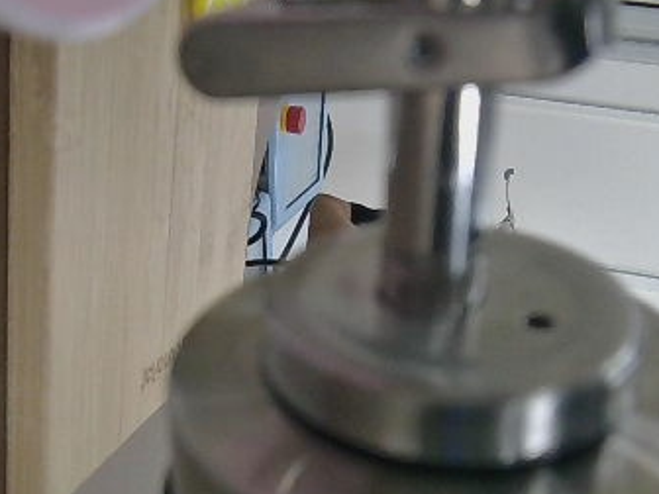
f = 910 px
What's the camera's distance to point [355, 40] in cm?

14.1 cm

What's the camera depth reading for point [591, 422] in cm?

15.4 cm

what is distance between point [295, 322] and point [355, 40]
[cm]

5.4 cm

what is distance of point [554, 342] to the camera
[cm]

16.1 cm

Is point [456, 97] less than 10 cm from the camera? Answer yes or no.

no

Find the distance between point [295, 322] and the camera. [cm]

16.7 cm

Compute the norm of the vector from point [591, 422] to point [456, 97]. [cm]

5.9 cm

